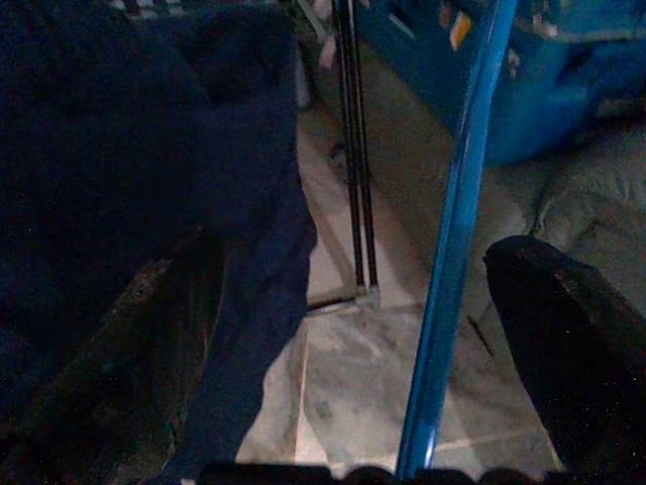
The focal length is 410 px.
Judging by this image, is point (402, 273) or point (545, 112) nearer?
point (545, 112)

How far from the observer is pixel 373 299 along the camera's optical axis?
93.0cm

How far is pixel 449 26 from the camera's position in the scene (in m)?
0.50

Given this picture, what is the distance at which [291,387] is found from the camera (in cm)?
80.8

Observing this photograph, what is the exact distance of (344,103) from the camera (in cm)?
74.5

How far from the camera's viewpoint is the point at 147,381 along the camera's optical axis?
6.4cm

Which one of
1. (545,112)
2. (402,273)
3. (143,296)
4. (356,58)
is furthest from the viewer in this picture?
(402,273)

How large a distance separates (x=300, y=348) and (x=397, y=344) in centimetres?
20.9

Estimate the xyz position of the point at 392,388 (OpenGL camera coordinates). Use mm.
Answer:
(137, -302, -815)

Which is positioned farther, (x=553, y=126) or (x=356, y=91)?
(x=356, y=91)

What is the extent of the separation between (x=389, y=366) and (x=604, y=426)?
825 millimetres

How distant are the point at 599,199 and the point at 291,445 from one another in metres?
0.63

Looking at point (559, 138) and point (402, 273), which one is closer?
point (559, 138)

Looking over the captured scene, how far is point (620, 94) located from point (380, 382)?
621 millimetres

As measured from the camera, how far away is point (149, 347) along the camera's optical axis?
0.206 ft

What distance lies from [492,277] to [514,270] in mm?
10

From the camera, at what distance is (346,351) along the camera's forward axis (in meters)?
0.87

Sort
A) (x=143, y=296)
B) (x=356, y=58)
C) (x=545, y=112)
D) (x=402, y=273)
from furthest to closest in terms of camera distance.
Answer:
1. (x=402, y=273)
2. (x=356, y=58)
3. (x=545, y=112)
4. (x=143, y=296)

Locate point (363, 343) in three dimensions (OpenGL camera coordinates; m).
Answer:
(0.087, -0.227, -0.881)

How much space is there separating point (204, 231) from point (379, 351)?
32.64 inches

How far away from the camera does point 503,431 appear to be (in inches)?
29.09

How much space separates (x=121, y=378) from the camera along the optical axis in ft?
0.19

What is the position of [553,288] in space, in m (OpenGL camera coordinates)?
(0.041, -0.009, -0.072)
